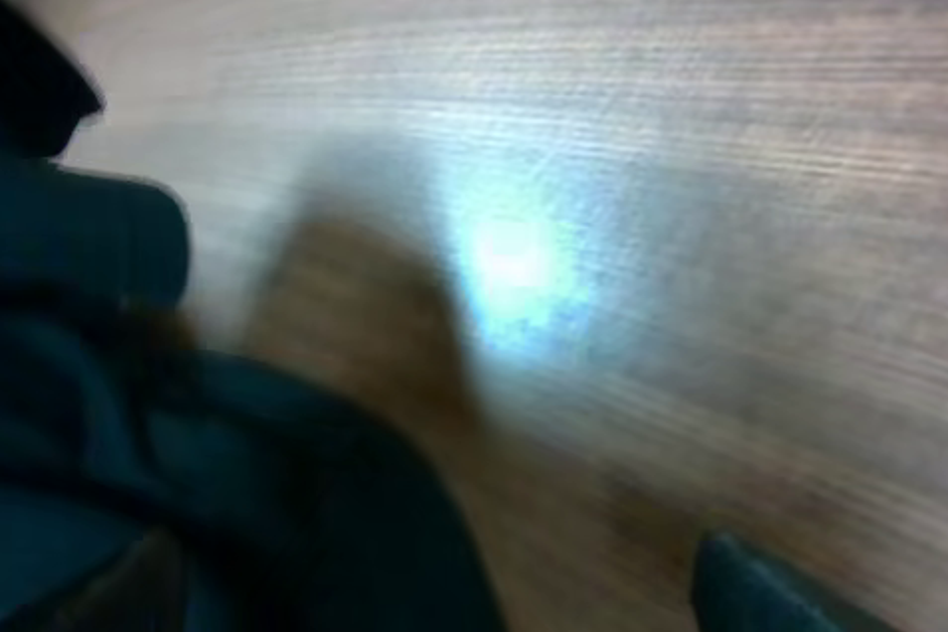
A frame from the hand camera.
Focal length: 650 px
[request] sideways offset the dark cloth at (34, 438) vs gripper
[reply] left by 119 millimeters
[request] By how much should the gripper move forward to bring its tips level with the dark cloth at (34, 438)?
[reply] 78 millimeters
